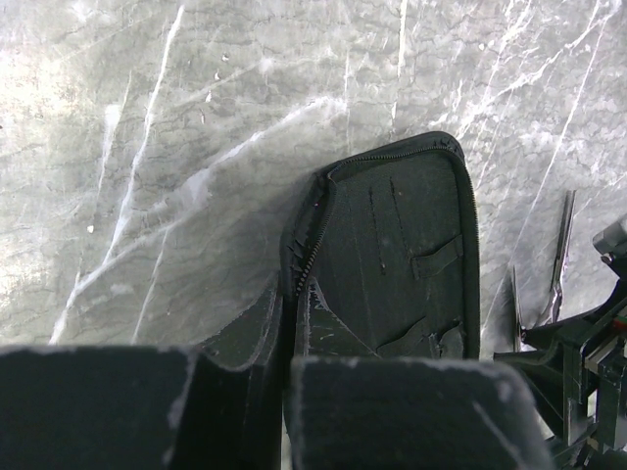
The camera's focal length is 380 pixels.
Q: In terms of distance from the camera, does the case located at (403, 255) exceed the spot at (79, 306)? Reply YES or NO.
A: YES
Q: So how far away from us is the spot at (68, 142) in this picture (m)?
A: Relative to the camera, the spot at (68, 142) sits at a depth of 0.148 m.
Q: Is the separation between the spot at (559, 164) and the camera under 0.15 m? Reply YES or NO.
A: NO
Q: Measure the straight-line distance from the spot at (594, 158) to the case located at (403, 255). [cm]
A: The segment joining the spot at (594, 158) and the case located at (403, 255) has a length of 24.0 cm.
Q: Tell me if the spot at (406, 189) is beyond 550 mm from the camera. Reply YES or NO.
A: NO
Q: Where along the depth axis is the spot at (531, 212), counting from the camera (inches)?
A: In this image, the depth of the spot at (531, 212) is roughly 12.4 in.
